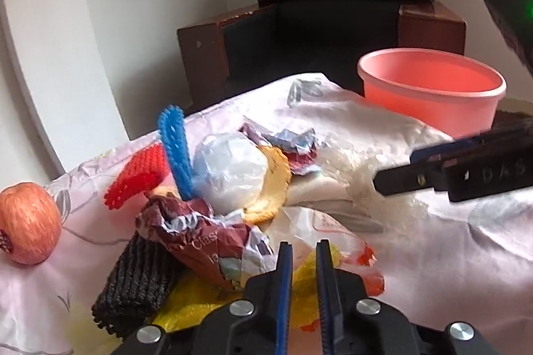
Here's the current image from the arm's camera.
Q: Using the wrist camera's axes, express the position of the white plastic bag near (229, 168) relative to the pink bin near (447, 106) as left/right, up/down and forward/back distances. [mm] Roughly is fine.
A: Left 217 millimetres, down 74 millimetres and back 111 millimetres
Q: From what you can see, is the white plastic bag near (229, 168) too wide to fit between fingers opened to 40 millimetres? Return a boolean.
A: True
